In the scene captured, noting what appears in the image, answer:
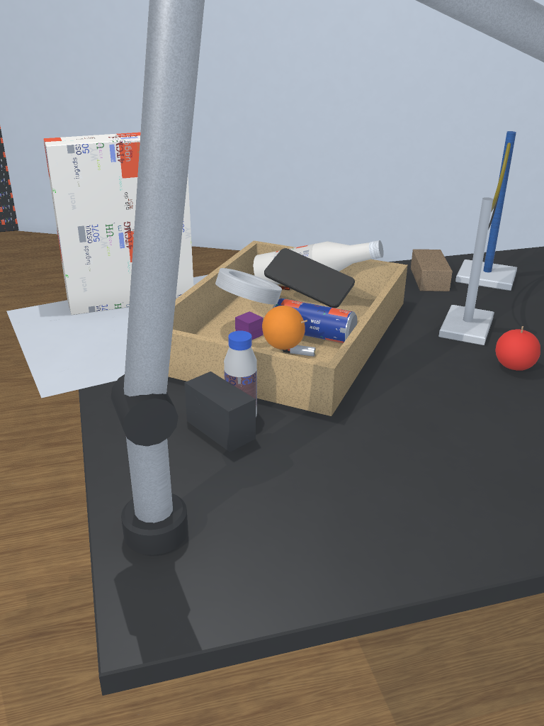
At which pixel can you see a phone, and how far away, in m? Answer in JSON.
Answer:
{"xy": [309, 278], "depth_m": 1.165}

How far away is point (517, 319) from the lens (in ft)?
4.012

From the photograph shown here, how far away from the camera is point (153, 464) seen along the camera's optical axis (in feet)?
2.251

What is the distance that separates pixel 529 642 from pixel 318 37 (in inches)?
103.03

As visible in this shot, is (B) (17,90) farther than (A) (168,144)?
Yes

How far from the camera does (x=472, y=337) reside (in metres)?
1.137

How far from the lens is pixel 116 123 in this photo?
3514mm

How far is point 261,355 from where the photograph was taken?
3.138ft

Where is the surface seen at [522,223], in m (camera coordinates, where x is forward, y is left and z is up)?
(3.317, -1.189, 0.661)

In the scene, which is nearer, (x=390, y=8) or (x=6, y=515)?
(x=6, y=515)

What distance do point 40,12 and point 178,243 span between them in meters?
3.313

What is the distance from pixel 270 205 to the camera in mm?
3545

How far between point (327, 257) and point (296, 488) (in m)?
0.515

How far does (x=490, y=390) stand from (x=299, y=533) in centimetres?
41.4

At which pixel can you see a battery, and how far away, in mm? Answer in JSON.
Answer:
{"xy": [302, 350], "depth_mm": 1090}

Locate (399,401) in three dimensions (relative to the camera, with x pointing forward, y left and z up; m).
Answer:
(0.990, -0.180, -0.055)

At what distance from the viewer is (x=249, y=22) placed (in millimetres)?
3149

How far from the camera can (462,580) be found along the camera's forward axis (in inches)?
27.71

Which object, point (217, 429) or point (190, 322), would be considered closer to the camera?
point (217, 429)
